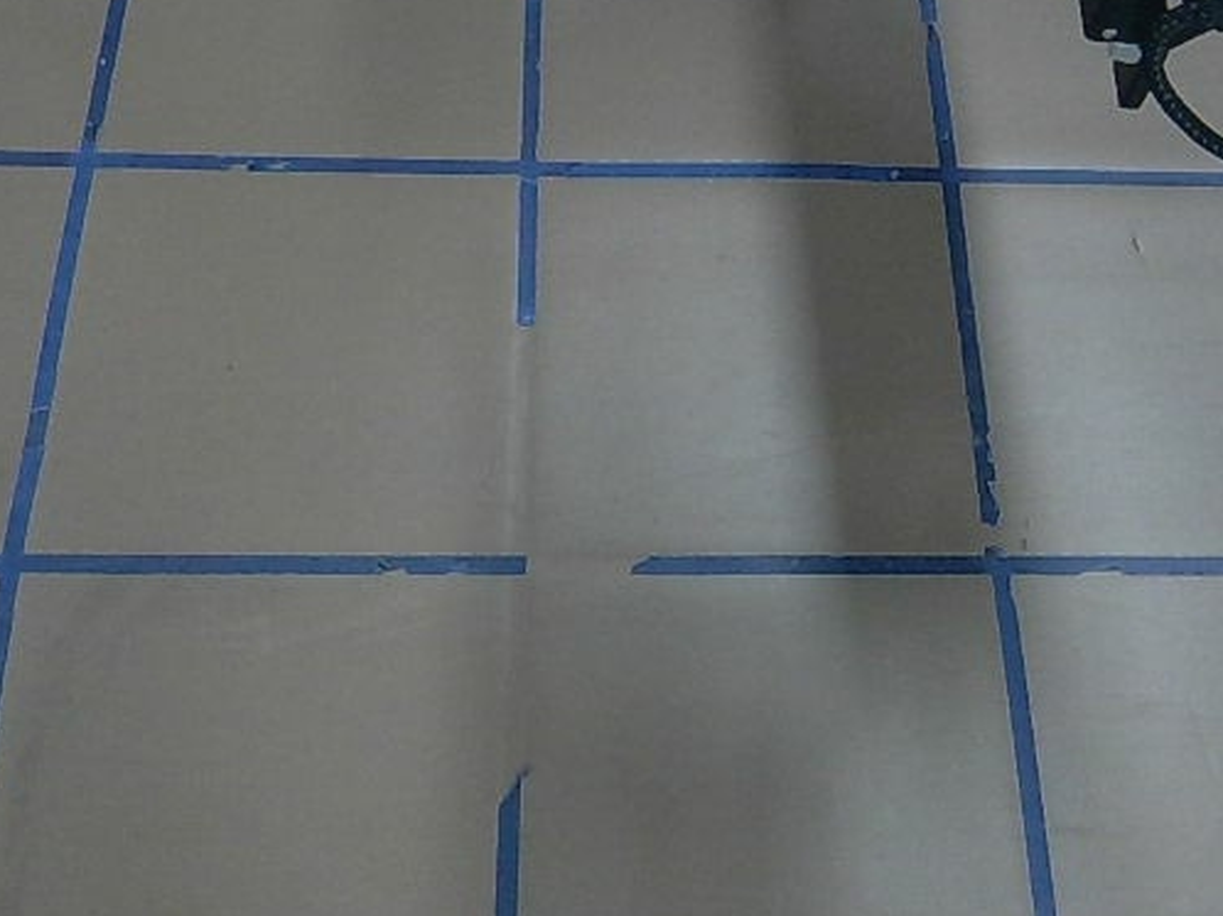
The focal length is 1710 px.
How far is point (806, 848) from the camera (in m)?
0.79
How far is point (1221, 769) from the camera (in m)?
0.82
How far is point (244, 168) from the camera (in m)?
0.96
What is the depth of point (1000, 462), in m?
0.90
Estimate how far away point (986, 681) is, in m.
0.83
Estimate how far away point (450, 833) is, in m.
0.79
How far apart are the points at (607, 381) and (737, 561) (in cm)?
12.0
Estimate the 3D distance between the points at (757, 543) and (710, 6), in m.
0.35
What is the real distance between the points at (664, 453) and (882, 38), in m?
0.31
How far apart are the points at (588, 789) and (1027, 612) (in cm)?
23.6
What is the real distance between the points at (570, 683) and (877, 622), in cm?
15.4
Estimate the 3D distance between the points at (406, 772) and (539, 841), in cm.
7.0
